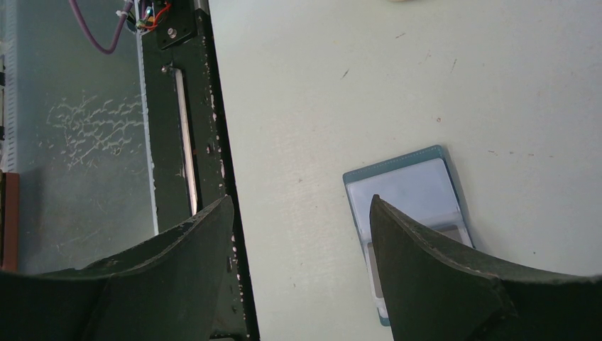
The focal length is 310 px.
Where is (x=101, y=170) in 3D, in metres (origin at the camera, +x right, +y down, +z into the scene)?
(-0.324, 0.000, 0.487)

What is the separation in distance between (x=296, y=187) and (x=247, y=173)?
0.071 meters

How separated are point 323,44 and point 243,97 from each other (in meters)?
0.124

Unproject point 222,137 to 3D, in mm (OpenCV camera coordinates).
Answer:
(-109, -45, 413)

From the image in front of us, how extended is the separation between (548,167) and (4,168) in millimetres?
870

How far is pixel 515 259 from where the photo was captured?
0.269 metres

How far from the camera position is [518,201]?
27.4 cm

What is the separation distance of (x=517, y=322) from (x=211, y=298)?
0.314 feet

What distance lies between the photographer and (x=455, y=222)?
28.0cm

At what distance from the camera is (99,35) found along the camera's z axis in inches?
21.08

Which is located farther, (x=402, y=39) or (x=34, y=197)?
(x=34, y=197)

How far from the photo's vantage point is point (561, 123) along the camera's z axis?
270mm

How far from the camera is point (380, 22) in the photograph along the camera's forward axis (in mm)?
347

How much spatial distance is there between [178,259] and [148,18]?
53.7cm

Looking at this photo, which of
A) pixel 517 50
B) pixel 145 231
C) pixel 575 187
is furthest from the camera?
pixel 145 231

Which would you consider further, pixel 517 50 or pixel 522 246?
pixel 517 50

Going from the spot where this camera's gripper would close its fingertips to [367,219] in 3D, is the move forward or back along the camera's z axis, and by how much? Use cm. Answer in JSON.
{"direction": "forward", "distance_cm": 16.0}

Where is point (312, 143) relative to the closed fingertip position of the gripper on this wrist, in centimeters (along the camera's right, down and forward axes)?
(1.1, -4.9, 21.0)

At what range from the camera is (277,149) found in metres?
0.375

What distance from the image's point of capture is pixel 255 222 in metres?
0.374

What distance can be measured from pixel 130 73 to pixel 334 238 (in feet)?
1.375

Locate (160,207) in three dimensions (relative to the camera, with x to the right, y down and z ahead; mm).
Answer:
(-200, 51, 428)

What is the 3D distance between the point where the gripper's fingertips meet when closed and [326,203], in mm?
196

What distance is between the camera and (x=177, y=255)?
83 millimetres

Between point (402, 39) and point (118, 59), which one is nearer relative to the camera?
point (402, 39)

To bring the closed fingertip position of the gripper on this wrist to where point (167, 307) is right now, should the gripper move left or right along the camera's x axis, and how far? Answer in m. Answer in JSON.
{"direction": "left", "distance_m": 0.033}

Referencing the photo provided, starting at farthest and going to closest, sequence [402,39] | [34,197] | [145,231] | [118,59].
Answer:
[34,197]
[118,59]
[145,231]
[402,39]
